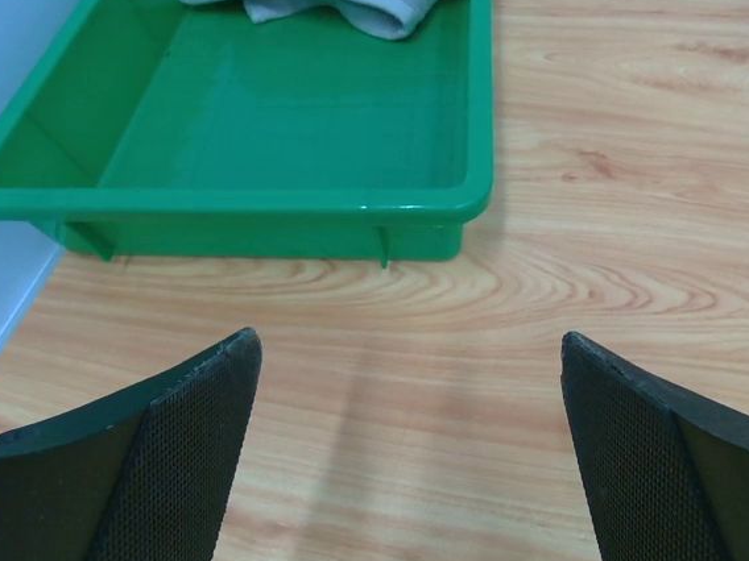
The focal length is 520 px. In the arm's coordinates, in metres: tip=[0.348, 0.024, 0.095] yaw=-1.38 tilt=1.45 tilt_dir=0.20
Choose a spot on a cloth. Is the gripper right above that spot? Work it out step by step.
Cloth: at (384, 7)
Spot straight below the gripper: (430, 437)
Gap right in the picture ≈ -0.023 m
Gap up in the picture ≈ 0.268 m
Picture right, in the arm's axes = (cos(yaw), sin(yaw)) = (cos(-1.38), sin(-1.38)) = (0.190, -0.982)
Picture up, in the arm's axes = (-sin(yaw), cos(yaw)) = (0.982, 0.190)
Move = gap right * picture right + gap up * picture up = -0.023 * (0.190, -0.982) + 0.268 * (0.982, 0.190) = (0.259, 0.074) m
New position = tip + move = (0.348, 0.024) + (0.259, 0.074) = (0.607, 0.098) m
Length of the move = sqrt(0.259^2 + 0.074^2) = 0.269 m
Lined up (within 0.02 m)? 0.269 >= 0.02, so no
